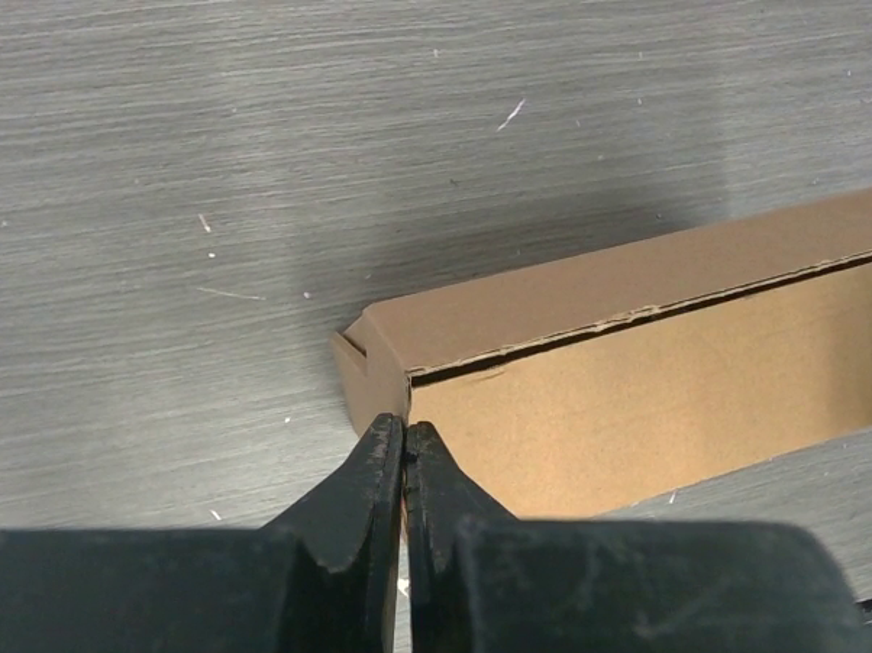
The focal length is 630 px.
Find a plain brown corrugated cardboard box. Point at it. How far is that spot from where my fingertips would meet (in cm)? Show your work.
Where the fingertips would meet: pixel (400, 426), depth ≈ 14.9 cm
Plain brown corrugated cardboard box: pixel (613, 372), depth ≈ 20.0 cm
Ahead = object depth - fingertip depth = 20.0 - 14.9 = 5.1 cm
Right of the fingertips ≈ 6.7 cm
Down from the fingertips ≈ -1.1 cm
Straight-line distance = √(ahead² + right² + down²) = √(5.1² + 6.7² + (-1.1)²) = 8.5 cm
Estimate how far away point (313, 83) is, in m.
0.344
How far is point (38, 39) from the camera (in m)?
0.315
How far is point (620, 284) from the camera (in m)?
0.208
